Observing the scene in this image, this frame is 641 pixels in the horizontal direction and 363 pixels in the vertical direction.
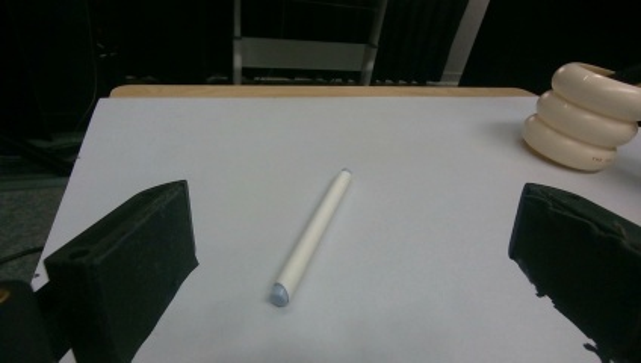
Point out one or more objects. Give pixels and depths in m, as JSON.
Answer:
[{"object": "stick", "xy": [315, 233], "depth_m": 0.226}]

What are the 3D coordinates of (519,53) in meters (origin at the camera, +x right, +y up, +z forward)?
(0.731, 0.472, 1.199)

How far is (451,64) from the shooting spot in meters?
2.741

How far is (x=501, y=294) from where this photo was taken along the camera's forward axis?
0.216 metres

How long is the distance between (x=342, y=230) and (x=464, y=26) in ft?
9.430

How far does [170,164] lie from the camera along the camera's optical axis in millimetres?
285

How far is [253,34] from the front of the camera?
1.813 meters

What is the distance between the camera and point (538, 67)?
1.120m

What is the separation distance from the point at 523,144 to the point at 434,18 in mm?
2390

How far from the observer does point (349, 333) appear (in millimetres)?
178

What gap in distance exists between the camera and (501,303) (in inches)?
8.25

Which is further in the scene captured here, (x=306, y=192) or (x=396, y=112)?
(x=396, y=112)

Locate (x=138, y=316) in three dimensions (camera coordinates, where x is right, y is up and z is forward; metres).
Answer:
(-0.037, -0.027, 0.066)

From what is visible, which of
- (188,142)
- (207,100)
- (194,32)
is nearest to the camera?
(188,142)

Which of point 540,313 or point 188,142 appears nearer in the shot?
point 540,313

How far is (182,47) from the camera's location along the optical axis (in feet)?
5.535

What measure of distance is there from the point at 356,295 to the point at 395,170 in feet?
0.527

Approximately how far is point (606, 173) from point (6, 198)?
1.627m
